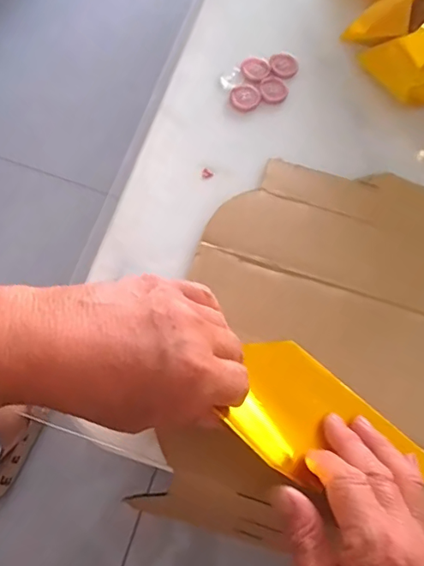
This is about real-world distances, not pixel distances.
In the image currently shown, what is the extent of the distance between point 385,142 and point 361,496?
28.7cm

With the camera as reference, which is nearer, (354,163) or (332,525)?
(332,525)

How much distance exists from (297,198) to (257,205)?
0.03 metres

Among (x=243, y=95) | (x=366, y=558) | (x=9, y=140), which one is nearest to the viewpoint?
(x=366, y=558)

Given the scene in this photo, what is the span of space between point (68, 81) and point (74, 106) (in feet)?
0.21

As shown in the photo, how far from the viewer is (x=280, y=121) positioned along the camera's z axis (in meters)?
0.43

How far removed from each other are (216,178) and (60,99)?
1.02 metres

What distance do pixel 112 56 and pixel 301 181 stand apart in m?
1.06

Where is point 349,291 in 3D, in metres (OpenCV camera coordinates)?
(0.099, 0.006, 0.374)

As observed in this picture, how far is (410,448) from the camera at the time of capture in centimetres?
33.5

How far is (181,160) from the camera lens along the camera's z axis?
0.40 metres

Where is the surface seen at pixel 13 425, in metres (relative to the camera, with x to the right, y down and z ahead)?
(-0.247, 0.177, 0.630)

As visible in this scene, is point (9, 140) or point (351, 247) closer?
point (351, 247)

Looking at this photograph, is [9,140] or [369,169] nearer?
[369,169]

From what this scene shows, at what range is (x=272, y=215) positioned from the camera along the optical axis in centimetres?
38.8

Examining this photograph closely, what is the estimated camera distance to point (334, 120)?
0.43 m

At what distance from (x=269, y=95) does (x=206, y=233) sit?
0.476 ft

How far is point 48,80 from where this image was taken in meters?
1.24

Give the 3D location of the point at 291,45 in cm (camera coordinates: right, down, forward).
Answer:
(7.2, -21.5, 46.2)

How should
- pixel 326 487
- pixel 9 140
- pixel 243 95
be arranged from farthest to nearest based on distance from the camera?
pixel 9 140, pixel 243 95, pixel 326 487

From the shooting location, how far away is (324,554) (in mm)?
262

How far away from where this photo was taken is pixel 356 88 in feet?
1.48

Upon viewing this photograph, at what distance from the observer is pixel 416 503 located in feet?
0.97
